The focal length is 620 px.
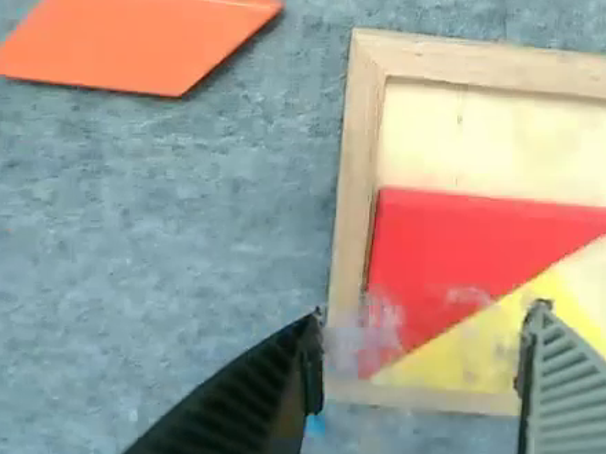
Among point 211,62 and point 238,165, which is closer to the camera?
point 211,62

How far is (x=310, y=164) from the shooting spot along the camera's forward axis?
0.175 m

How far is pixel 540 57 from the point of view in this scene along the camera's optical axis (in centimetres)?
14.6

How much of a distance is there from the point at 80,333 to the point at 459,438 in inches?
5.30

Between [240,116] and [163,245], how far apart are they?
0.160 ft

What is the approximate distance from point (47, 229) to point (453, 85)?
12.5 cm

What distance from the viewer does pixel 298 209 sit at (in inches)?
7.17

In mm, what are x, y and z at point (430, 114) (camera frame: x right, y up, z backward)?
(33, 30, -162)

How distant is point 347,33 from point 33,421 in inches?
6.98

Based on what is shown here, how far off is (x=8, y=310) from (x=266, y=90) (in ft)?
0.373

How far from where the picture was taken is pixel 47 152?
0.180m

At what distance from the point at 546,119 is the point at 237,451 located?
116mm

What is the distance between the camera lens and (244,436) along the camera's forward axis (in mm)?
96

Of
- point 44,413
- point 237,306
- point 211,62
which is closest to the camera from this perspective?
point 211,62

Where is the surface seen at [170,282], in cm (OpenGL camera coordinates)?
(-4.1, -1.7, -19.8)

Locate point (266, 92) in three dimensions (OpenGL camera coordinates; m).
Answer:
(-0.009, 0.035, -0.165)

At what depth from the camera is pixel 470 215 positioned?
168 mm

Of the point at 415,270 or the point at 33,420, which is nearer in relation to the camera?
the point at 415,270

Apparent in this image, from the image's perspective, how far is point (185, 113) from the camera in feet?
0.560

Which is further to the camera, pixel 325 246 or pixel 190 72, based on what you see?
pixel 325 246

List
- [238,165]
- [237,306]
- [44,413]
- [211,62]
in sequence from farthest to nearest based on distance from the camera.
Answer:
[44,413], [237,306], [238,165], [211,62]

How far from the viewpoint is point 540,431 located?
0.088 metres

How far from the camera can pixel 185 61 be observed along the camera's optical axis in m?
0.154
